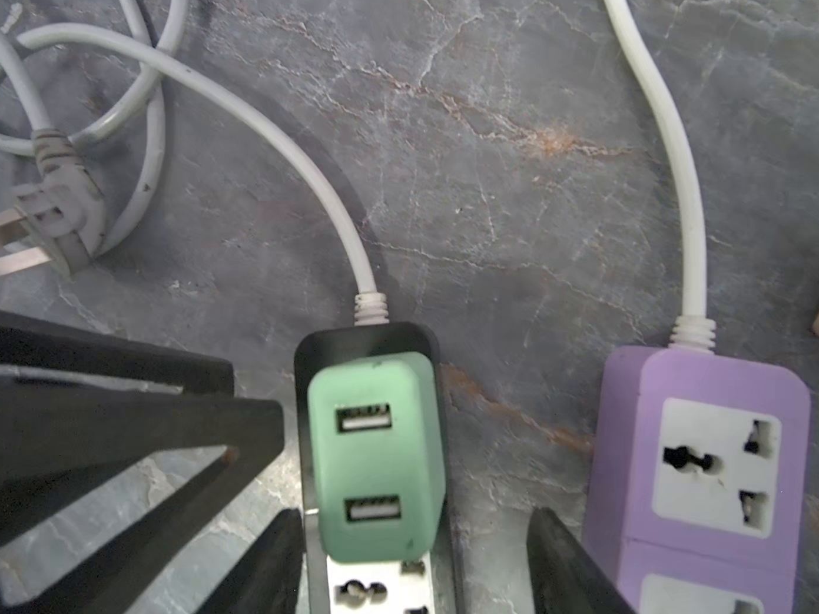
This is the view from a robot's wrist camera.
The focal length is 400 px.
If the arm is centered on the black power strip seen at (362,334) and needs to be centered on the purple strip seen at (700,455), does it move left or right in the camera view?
Right.
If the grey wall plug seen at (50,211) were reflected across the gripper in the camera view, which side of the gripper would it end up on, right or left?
Right.
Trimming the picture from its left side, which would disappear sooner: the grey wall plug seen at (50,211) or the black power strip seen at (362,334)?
The grey wall plug.
